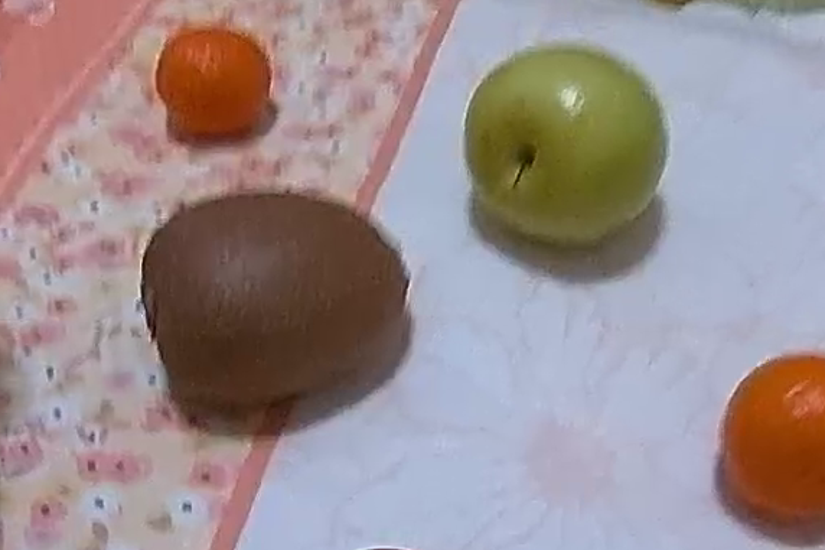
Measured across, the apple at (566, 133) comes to 5.3 centimeters.
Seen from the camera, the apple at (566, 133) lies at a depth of 26.5 centimeters.
